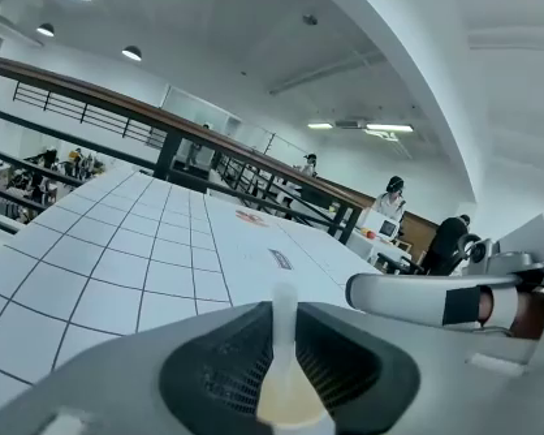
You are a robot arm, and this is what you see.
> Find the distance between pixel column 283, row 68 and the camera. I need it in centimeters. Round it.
340
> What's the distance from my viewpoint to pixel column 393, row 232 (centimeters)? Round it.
197
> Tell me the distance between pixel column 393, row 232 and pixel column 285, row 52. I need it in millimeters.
3458
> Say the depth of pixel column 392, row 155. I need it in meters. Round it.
4.12
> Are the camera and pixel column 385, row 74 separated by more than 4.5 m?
No
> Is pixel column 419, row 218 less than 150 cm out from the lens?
No
